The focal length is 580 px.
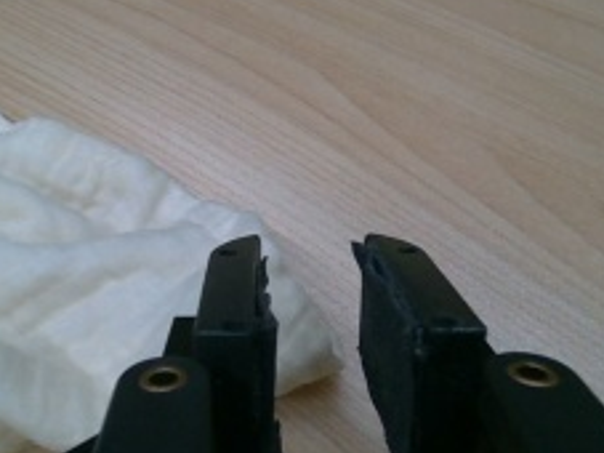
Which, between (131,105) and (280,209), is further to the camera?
(131,105)

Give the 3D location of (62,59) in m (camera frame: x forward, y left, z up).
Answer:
(0.205, 0.087, 0.060)

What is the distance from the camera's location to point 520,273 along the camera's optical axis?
15.2 centimetres

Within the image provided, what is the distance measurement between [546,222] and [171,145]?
11.1 centimetres

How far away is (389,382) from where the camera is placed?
85 mm

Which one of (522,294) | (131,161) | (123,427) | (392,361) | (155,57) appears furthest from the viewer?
(155,57)

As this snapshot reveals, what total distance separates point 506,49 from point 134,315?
5.74 inches

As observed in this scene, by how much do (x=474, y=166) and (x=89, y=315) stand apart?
0.374 feet

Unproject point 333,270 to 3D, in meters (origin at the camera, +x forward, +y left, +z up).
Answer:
(0.154, -0.008, -0.012)

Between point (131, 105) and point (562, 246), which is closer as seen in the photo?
point (562, 246)

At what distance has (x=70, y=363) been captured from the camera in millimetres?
133

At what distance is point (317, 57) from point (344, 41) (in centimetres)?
1.2

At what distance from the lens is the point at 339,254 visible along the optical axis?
0.515 ft

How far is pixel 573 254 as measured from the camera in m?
0.154

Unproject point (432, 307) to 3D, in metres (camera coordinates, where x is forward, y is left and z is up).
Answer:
(0.077, -0.017, -0.011)

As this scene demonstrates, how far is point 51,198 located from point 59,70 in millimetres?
60

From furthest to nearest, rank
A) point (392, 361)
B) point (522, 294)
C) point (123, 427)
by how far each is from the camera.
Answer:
point (522, 294)
point (392, 361)
point (123, 427)

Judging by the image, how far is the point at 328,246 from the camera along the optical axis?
15.9 cm

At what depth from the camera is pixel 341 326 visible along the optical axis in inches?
5.48

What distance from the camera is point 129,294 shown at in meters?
0.143

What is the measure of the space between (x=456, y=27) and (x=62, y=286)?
152mm

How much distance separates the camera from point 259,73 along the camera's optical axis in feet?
0.643

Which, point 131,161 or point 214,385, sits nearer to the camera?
point 214,385
